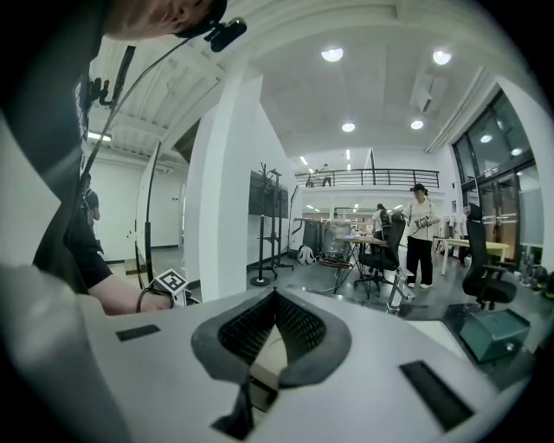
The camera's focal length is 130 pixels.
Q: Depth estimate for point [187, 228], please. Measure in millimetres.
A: 1339
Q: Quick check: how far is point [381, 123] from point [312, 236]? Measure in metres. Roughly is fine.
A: 5.89
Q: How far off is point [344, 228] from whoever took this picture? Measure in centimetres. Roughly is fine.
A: 264
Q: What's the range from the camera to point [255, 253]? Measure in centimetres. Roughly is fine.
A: 244
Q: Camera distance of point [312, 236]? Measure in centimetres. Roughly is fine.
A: 315
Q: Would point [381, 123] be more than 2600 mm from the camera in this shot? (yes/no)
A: Yes
